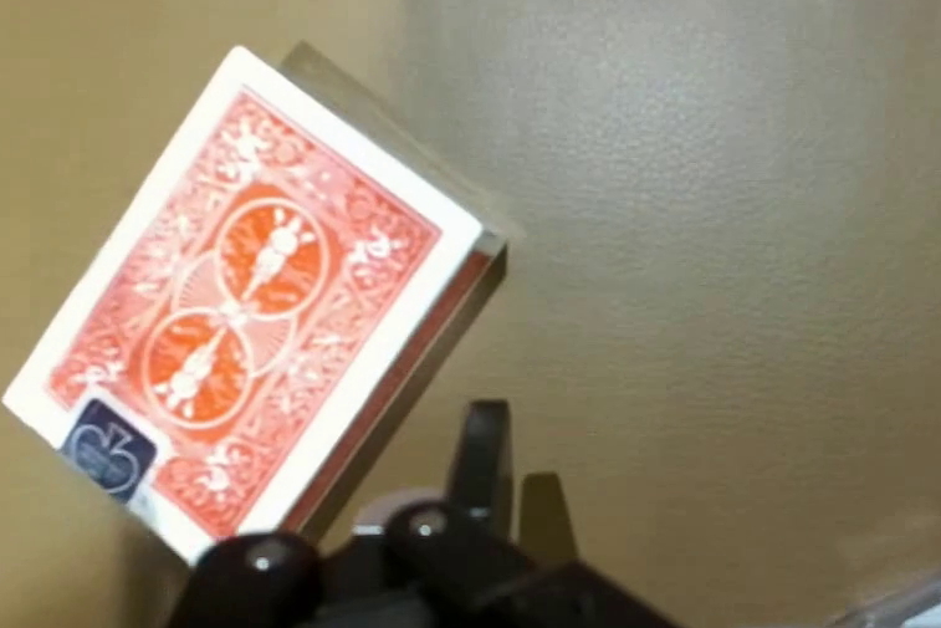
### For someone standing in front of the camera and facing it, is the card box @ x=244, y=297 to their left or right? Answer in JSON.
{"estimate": "right"}

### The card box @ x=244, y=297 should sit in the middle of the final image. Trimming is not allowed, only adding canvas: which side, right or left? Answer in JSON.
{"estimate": "left"}

